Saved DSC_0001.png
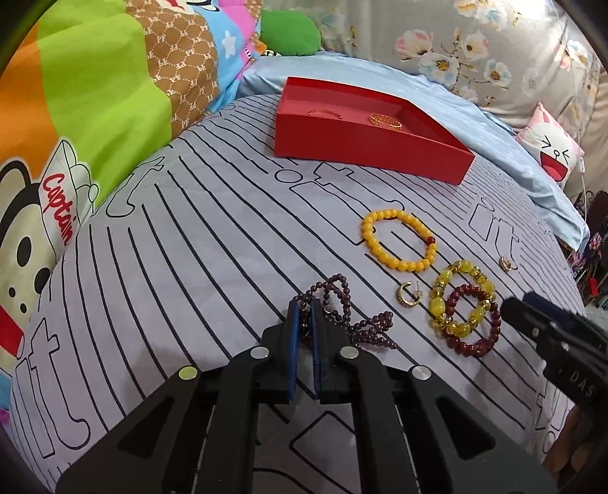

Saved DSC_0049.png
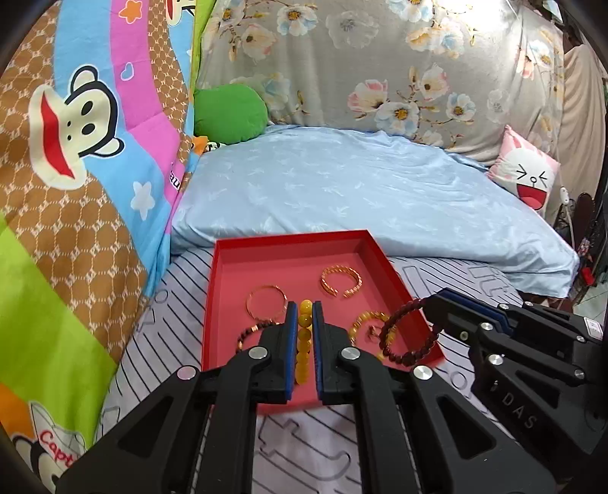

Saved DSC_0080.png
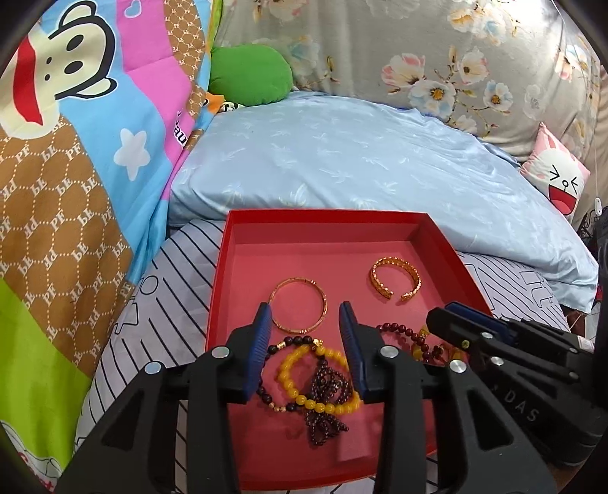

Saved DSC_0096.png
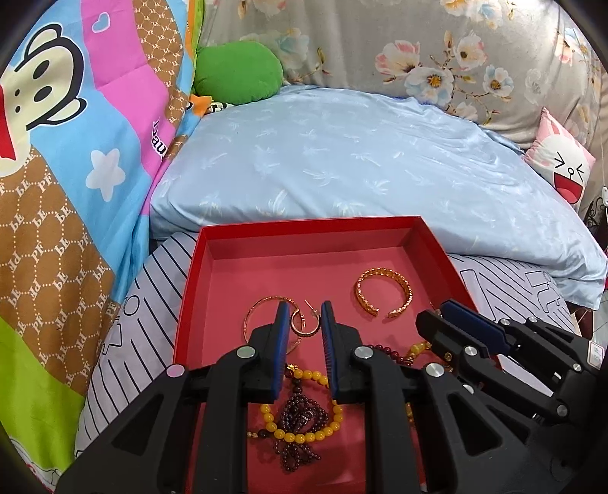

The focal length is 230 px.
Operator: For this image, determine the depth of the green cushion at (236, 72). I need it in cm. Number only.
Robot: 58.2
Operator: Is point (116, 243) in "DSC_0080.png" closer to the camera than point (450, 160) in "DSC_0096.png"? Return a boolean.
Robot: True
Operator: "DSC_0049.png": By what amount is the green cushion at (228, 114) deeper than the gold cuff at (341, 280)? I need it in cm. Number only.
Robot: 41.1
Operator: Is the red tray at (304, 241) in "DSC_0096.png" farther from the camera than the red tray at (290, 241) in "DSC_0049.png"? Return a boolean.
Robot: False
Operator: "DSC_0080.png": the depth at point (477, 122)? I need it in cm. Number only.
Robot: 75.9
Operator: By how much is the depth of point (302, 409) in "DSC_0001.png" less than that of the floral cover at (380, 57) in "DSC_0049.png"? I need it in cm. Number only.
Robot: 61.7
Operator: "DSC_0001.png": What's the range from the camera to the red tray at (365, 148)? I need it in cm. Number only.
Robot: 22.1
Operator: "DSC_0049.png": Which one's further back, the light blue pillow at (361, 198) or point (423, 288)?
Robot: light blue pillow at (361, 198)
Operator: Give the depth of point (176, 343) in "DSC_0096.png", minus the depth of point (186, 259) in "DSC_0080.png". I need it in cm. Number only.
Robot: -10.9
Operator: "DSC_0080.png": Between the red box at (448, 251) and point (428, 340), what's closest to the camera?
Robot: point (428, 340)
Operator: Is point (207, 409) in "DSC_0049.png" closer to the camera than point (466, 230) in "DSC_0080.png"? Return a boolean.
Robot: True
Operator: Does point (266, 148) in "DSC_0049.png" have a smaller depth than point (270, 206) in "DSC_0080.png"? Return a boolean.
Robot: False
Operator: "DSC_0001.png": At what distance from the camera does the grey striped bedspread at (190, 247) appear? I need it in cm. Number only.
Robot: 14.6
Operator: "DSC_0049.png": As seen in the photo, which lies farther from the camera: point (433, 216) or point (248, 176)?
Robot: point (248, 176)
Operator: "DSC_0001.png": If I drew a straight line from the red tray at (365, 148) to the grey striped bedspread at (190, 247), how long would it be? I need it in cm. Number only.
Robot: 18.9
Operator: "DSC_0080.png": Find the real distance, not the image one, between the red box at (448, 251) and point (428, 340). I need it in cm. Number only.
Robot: 10.2
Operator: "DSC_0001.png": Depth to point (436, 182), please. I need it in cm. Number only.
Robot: 24.7
